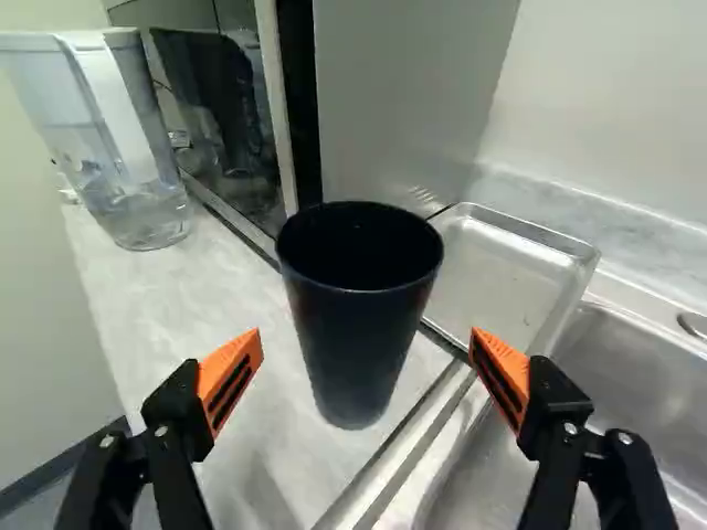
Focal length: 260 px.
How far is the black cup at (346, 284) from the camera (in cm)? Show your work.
Real size ≈ 12.6 cm
Endpoints: (311, 381), (376, 203)
Size in the image = √((376 - 311)² + (381 - 203)²) = 189 px
Depth = focal length · real size / size in the image = 260 · 12.6 / 189 = 17.3 cm
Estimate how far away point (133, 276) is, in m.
0.349
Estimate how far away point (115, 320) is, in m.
0.287
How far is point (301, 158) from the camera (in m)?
0.216
